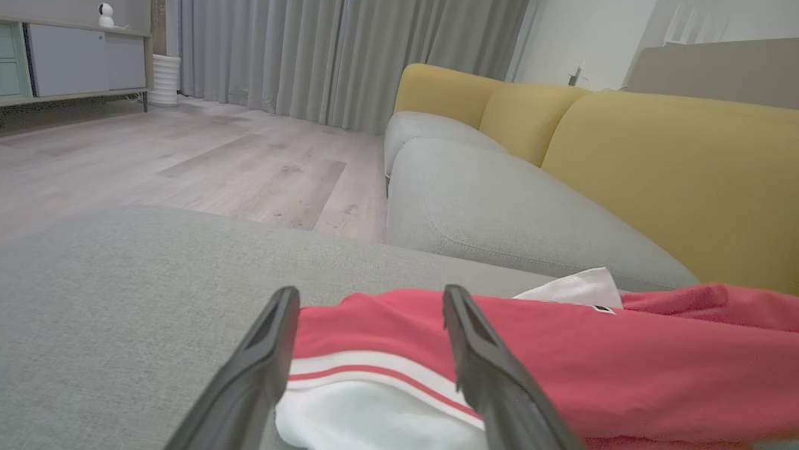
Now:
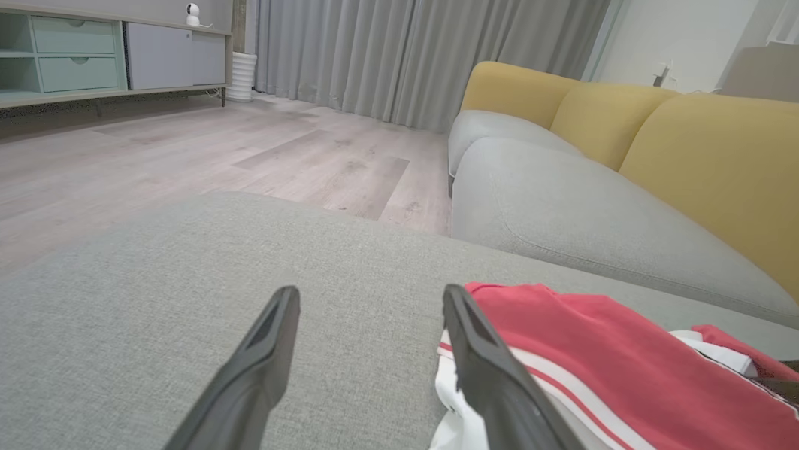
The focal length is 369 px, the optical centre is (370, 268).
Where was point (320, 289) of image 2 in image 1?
[219, 311]
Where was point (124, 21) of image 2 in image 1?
[24, 22]
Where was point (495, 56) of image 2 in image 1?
[425, 56]
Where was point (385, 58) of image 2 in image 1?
[317, 60]
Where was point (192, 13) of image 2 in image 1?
[104, 14]
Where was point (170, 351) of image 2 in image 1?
[30, 401]
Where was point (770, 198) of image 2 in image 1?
[671, 185]
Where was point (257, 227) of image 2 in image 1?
[156, 245]
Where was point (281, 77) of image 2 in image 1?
[209, 80]
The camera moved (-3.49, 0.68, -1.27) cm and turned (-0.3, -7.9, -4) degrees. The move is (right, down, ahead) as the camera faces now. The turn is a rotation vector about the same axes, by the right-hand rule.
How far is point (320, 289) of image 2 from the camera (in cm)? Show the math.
In image 1: (219, 311)
Lens distortion: small
With the camera's turn undone = (219, 311) rotated by (0.3, 7.9, 4) degrees = (273, 299)
Shift in x = 273 - 320 = -47 px
Pixels from centre = 273 - 370 = -97 px
Depth = (focal length × move right - pixels from centre × move ahead) / shift = (369 × (-3.49) - (-97) × (-1.27)) / (-47) = (-1287.81 - 123.19) / (-47) = -1411 / (-47) = 30.0 cm
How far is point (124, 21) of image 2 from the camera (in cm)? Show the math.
In image 1: (24, 22)
Lens distortion: too large to triangulate
Estimated depth ≈ 171.0 cm
